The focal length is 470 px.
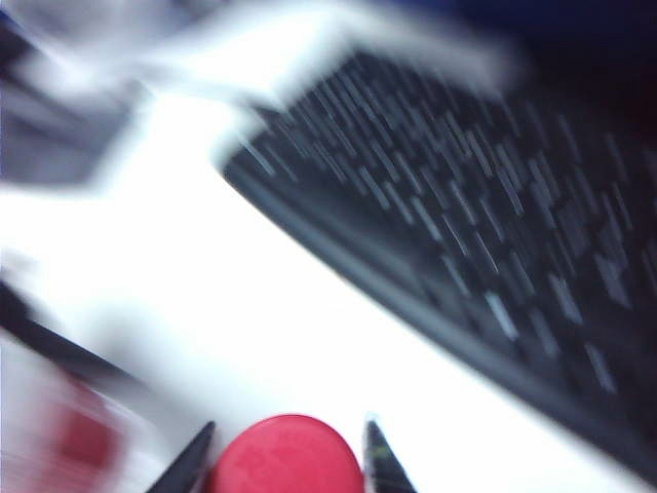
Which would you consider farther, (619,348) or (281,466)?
(619,348)

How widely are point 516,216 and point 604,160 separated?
0.058m

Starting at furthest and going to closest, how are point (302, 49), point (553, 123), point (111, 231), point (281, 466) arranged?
point (302, 49)
point (111, 231)
point (553, 123)
point (281, 466)

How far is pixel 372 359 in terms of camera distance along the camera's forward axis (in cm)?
24.2

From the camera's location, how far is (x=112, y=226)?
334 millimetres

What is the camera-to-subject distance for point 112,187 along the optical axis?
0.357m

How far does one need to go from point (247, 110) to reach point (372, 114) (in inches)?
5.02

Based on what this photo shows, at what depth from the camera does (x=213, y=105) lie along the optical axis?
1.343ft

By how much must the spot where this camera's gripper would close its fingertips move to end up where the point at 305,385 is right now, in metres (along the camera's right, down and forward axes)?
(-0.006, 0.035, 0.143)

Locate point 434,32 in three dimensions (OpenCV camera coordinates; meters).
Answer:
(0.091, -0.193, 0.426)

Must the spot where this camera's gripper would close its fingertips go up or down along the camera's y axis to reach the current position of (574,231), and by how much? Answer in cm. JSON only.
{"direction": "up", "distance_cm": 4.4}

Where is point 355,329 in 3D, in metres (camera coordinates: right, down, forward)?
(0.012, 0.046, 0.254)

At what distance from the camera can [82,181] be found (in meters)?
0.360

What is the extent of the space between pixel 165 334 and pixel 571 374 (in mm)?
211

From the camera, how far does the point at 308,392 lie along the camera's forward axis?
23.6 cm

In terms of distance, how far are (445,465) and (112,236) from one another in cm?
25.8

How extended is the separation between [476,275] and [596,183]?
82 millimetres

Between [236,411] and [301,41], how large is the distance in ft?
1.167

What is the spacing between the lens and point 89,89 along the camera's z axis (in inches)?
18.21

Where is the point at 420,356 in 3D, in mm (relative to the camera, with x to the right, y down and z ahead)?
(44, 57, 238)

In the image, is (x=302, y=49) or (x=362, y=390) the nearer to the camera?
(x=362, y=390)

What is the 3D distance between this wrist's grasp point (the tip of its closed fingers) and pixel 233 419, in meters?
0.153

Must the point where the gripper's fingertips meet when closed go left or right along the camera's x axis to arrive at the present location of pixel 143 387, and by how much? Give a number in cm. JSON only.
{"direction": "left", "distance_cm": 9.4}

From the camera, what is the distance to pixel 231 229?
0.314 m

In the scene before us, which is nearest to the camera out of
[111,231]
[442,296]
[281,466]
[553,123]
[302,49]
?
[281,466]

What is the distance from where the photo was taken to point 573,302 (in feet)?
0.702

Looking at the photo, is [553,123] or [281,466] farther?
[553,123]
